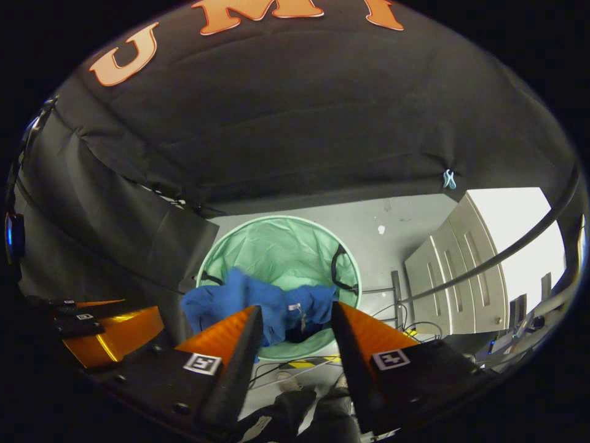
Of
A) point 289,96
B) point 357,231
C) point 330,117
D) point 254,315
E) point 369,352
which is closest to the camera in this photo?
point 369,352

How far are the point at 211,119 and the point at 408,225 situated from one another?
1.19 m

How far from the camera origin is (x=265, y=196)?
0.98 metres

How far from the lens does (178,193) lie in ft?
2.76

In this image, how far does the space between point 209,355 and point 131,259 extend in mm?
984

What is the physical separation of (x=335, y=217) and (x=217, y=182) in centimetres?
67.4

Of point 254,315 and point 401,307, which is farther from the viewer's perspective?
point 401,307

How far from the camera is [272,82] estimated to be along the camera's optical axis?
1.541 ft

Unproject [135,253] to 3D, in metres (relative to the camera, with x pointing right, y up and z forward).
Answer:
(-0.781, -0.171, 0.720)

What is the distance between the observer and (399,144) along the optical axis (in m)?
0.75

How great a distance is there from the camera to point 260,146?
0.70m

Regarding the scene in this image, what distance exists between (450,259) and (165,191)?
1.24m

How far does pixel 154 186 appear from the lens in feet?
2.50

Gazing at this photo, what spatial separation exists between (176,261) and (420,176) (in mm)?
1497

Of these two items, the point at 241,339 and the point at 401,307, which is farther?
the point at 401,307

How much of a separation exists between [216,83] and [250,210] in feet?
2.46

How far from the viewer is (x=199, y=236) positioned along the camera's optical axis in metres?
1.06

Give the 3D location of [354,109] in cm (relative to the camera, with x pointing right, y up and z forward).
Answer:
(22.0, 46.8, 59.2)

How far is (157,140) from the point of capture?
21.94 inches

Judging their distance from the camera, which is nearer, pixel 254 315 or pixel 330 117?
pixel 254 315

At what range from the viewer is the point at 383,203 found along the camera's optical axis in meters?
1.14

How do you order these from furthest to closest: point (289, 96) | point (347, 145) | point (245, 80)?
1. point (347, 145)
2. point (289, 96)
3. point (245, 80)

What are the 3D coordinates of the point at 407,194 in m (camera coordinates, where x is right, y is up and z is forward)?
(0.722, 0.198, 1.111)
